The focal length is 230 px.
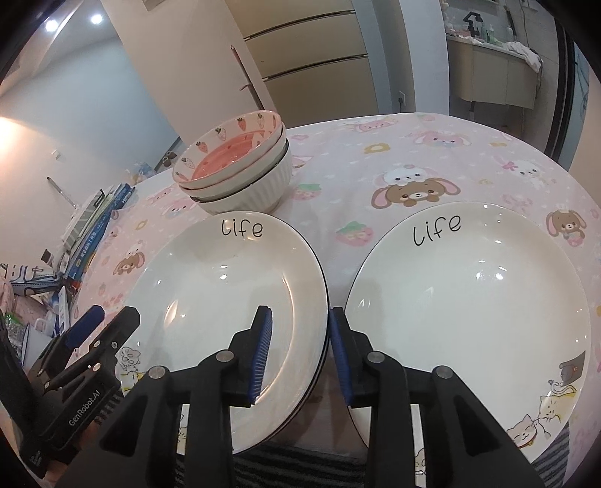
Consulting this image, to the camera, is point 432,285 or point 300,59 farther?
point 300,59

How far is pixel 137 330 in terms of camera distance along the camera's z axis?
0.570 ft

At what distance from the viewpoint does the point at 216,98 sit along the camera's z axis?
129.3 centimetres

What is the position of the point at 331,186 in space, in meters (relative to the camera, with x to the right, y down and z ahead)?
(0.034, -0.074, 0.244)

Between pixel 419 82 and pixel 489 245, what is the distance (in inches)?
49.31

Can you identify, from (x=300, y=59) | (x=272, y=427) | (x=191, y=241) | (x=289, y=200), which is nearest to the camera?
(x=272, y=427)

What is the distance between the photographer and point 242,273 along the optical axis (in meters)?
0.195

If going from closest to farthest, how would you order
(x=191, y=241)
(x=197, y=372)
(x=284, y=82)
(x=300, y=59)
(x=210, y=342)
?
(x=197, y=372) < (x=210, y=342) < (x=191, y=241) < (x=300, y=59) < (x=284, y=82)

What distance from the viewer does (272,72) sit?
829 millimetres

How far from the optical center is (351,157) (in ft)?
0.875

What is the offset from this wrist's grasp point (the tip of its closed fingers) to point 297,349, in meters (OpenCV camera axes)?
(-0.003, 0.023, 0.006)

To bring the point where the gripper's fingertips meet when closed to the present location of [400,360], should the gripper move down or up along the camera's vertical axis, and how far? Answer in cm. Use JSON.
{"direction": "down", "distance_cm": 3.4}

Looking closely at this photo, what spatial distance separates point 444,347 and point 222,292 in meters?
0.180

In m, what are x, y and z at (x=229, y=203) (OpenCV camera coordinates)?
(-0.062, -0.044, 0.193)

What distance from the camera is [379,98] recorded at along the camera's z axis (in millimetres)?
1334

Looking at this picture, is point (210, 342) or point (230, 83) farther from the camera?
point (230, 83)

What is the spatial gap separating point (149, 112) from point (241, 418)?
12.257 ft

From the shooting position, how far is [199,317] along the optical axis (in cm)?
18.3

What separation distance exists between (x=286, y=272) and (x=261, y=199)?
0.075m

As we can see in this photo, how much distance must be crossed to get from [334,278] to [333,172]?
0.139 m

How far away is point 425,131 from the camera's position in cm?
26.4

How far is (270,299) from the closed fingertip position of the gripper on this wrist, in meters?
0.049

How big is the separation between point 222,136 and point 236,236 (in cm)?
13.6

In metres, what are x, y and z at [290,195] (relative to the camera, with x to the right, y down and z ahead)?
(-0.011, -0.065, 0.253)

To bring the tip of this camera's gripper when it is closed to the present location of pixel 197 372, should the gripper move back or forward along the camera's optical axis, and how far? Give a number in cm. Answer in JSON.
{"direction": "back", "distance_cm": 6.4}

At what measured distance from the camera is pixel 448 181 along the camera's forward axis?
0.203 metres
